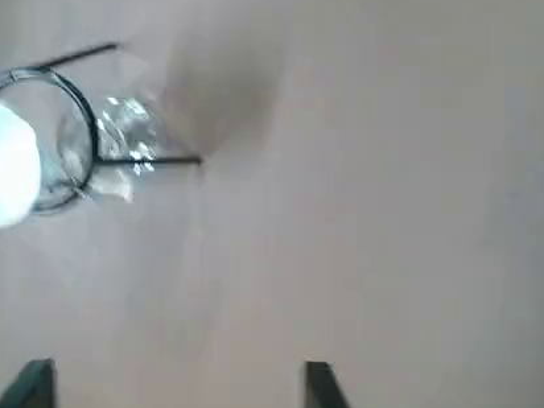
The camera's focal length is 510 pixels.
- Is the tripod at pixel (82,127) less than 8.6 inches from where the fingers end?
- No.
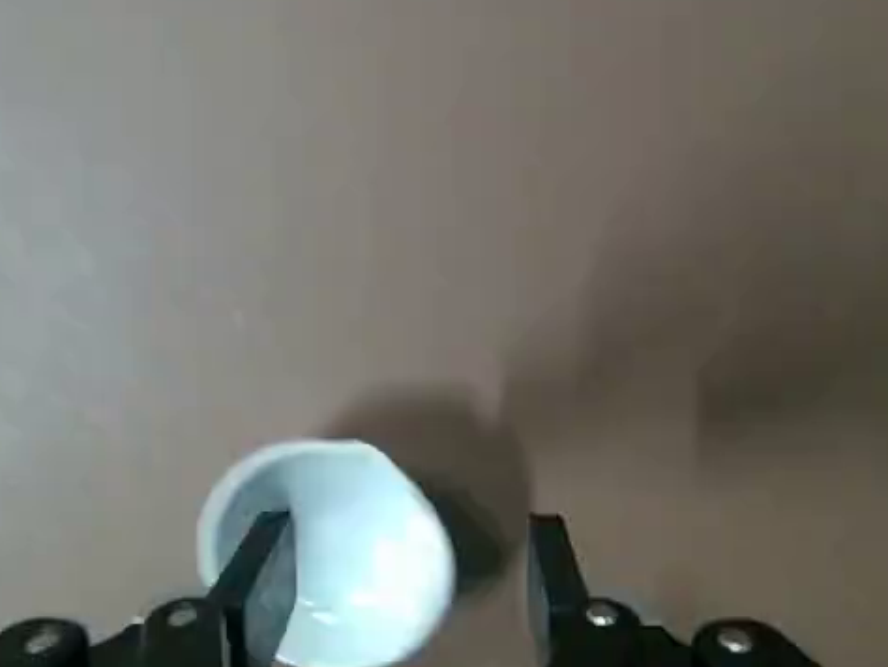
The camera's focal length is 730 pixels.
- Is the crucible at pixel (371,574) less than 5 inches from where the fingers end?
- Yes.
